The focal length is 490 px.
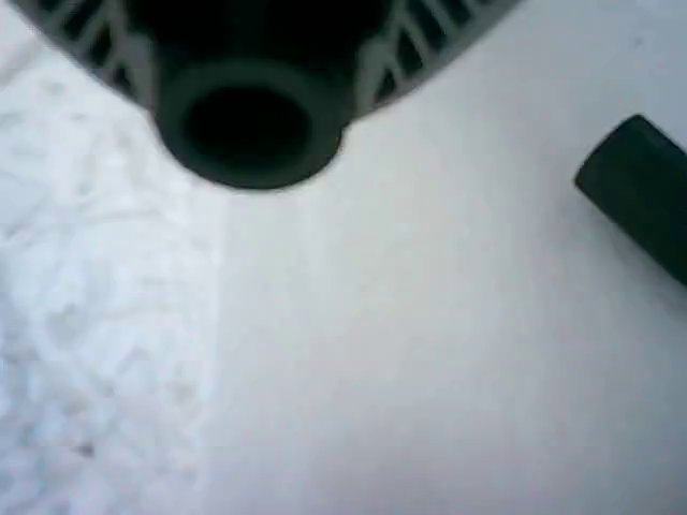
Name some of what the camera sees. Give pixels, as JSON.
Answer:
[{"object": "black sleeve", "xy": [249, 134]}]

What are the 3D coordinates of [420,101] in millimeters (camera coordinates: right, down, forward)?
(31, -56, 185)

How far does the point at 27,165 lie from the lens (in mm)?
203

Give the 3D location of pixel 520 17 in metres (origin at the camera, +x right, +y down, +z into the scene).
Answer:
(0.064, -0.081, 0.171)

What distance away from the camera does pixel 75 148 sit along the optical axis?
19.9cm

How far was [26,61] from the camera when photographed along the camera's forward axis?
0.18 m

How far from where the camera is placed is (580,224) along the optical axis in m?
0.20

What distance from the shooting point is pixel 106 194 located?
0.21 m

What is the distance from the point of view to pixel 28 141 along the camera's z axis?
198 millimetres

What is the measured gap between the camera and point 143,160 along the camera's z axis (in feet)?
0.66

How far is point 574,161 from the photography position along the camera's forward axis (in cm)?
19.1
